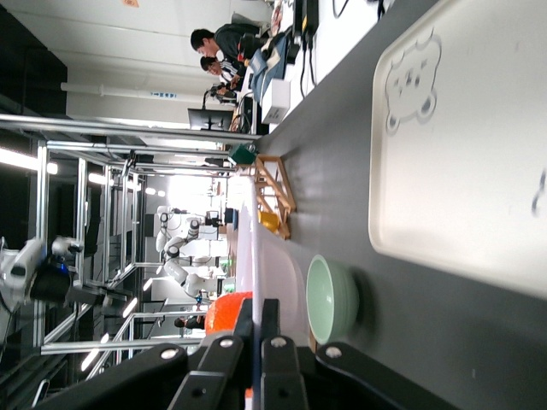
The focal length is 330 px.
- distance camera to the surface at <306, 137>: 84 cm.
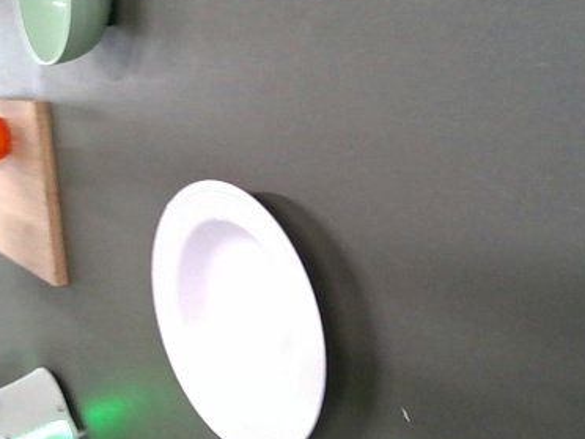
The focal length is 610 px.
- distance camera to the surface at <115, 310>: 70 cm.
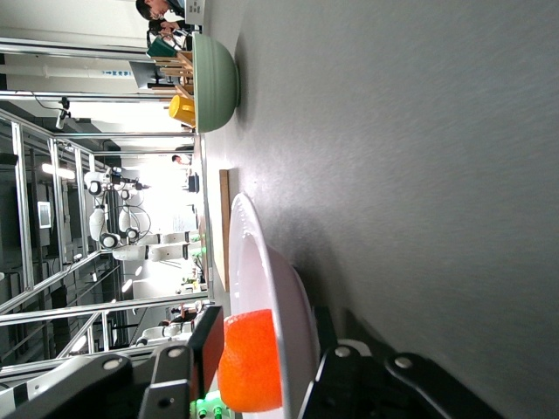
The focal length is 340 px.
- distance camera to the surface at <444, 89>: 10 cm.
